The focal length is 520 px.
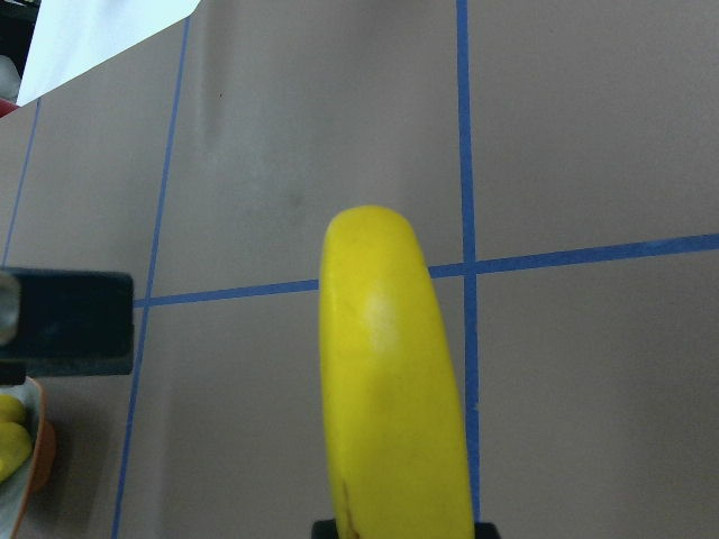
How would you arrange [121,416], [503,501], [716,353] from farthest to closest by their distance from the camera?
[121,416], [503,501], [716,353]

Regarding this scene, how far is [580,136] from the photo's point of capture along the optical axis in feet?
1.24

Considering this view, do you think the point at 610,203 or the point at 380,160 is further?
the point at 380,160

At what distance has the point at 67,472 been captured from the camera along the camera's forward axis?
62.1 centimetres

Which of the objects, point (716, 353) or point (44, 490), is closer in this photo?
point (716, 353)

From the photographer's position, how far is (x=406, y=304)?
0.14 metres

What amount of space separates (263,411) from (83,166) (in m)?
0.52

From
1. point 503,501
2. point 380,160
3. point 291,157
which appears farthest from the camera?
point 291,157

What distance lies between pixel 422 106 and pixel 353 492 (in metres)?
0.40

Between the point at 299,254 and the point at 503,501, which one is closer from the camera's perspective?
the point at 503,501

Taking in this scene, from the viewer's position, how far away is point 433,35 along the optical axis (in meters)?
0.47

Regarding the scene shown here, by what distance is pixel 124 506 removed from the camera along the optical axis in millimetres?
553

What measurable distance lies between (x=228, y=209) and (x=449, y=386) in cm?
47.6

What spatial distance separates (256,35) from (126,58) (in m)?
0.28

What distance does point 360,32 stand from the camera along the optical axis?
52.2 centimetres

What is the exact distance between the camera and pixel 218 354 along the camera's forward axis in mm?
527

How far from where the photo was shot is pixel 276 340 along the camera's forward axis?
0.49 meters

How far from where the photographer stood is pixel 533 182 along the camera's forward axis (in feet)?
1.27

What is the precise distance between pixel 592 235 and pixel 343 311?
10.73 inches

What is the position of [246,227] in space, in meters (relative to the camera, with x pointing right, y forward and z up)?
(-0.120, 0.548, 0.043)

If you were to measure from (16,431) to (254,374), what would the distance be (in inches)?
12.26

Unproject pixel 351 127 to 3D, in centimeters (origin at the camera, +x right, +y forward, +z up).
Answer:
(-0.9, 50.0, 13.5)

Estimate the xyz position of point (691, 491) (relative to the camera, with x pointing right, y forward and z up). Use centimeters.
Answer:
(19.0, 29.5, -12.8)
